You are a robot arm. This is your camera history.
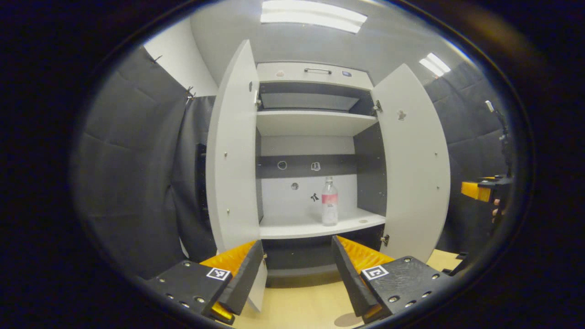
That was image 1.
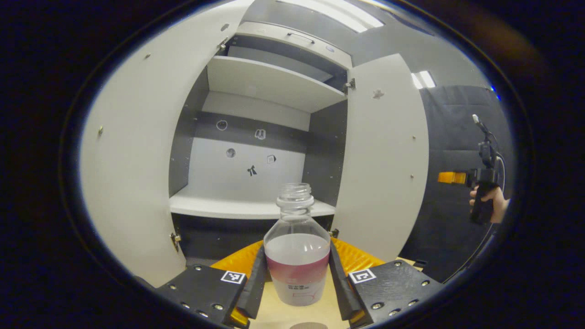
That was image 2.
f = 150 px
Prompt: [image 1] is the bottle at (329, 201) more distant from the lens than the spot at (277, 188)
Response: no

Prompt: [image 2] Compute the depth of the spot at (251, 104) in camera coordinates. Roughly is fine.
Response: 22 inches.

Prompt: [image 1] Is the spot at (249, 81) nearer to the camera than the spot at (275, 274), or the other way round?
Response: The spot at (249, 81) is closer to the camera.

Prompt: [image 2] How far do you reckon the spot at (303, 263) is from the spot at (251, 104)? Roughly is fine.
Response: Around 25 inches.

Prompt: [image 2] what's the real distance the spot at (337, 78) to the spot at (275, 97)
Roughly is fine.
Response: approx 11 inches

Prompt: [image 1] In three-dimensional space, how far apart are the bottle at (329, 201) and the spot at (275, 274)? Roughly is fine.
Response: About 15 inches apart.

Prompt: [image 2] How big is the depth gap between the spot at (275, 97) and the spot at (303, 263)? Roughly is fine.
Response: Estimated 18 inches.

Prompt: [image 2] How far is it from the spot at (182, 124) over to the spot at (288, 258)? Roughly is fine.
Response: Around 16 inches.

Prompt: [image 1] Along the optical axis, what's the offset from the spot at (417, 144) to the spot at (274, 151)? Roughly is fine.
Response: By about 16 inches.

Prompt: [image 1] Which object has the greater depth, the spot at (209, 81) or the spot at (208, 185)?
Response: The spot at (209, 81) is farther.

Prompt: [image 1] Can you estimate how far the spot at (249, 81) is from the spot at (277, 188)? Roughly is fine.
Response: Roughly 22 inches.

